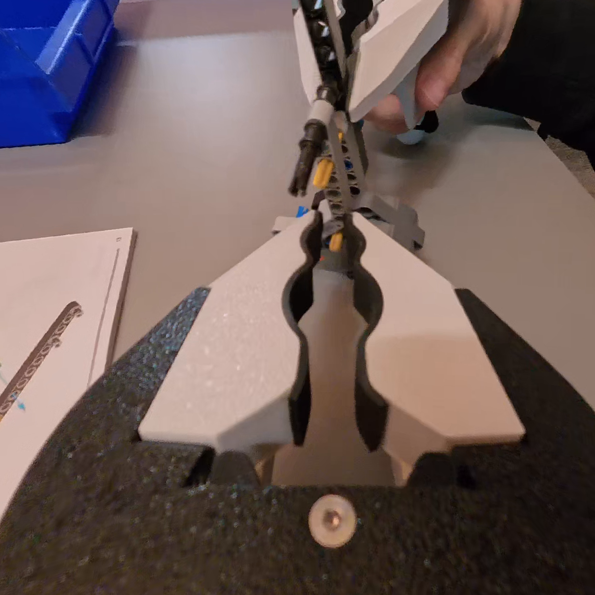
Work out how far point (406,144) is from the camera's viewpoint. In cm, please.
26.0 centimetres, roughly.
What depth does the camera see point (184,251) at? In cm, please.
Estimated at 22.3 centimetres.
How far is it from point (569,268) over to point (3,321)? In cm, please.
Estimated: 29.4 centimetres.
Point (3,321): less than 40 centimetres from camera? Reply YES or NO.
YES
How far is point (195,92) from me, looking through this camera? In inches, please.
Around 12.2 inches.
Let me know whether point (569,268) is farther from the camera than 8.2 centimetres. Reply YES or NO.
YES
